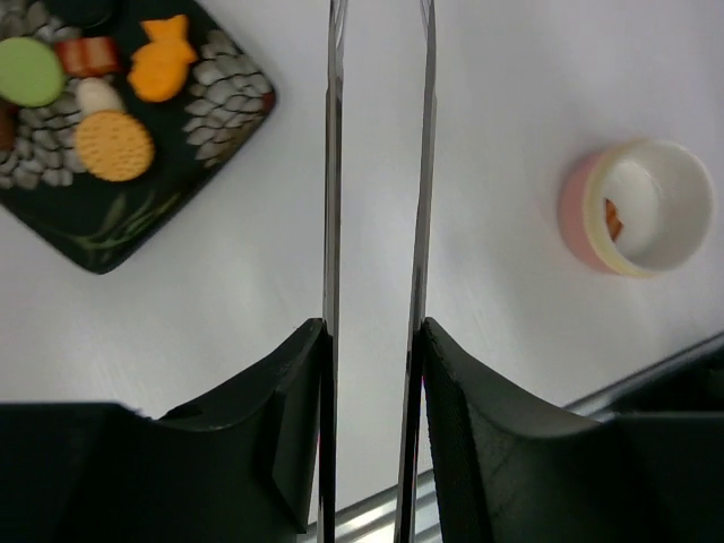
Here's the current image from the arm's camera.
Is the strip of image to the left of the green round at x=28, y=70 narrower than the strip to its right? yes
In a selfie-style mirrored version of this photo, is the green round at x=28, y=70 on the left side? no
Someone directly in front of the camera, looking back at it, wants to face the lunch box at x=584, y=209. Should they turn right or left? left
